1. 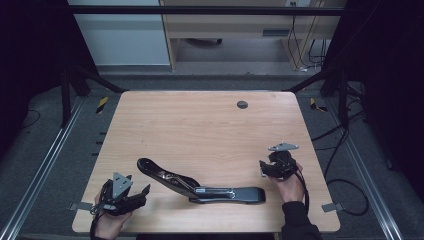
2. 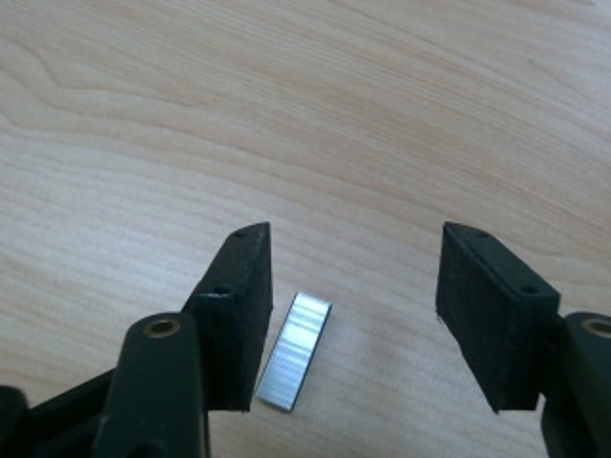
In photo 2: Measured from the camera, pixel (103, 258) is 15cm away.
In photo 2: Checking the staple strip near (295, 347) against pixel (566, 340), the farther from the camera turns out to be the staple strip near (295, 347).
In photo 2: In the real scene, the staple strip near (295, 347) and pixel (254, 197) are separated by 6cm, point to point.
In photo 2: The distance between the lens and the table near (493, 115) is 18cm.
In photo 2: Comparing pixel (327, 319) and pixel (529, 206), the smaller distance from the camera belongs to pixel (327, 319).
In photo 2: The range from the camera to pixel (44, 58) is 19cm.
